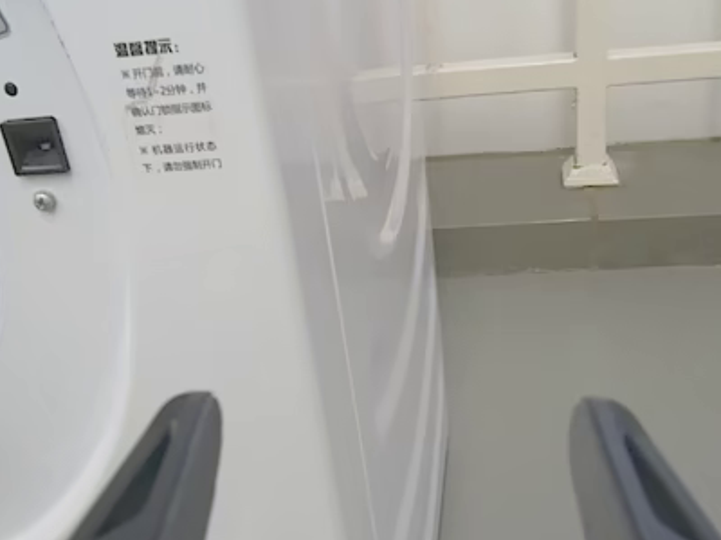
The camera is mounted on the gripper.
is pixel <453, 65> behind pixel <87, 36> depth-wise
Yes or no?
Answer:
yes
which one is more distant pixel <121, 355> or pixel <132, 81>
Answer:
pixel <121, 355>
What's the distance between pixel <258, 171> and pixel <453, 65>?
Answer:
roughly 82.3cm
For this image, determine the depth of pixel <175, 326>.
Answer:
roughly 32.9cm
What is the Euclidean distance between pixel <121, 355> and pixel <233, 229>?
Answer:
roughly 8.2cm
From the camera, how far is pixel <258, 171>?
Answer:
roughly 29.2cm
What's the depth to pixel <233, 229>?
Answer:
roughly 30.4cm
